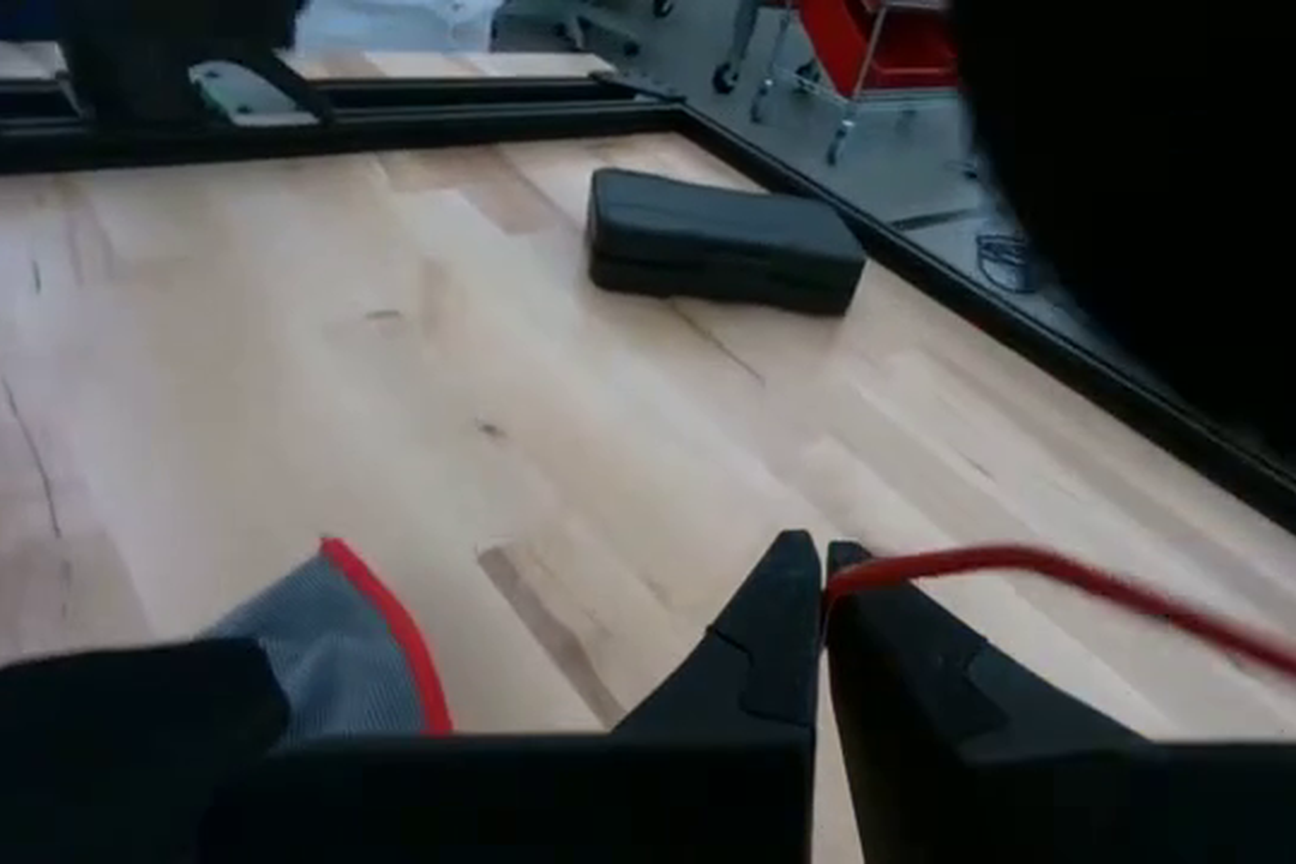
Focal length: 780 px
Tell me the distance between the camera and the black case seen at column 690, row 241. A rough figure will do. 0.43 metres.
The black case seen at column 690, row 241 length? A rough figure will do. 0.16 metres.
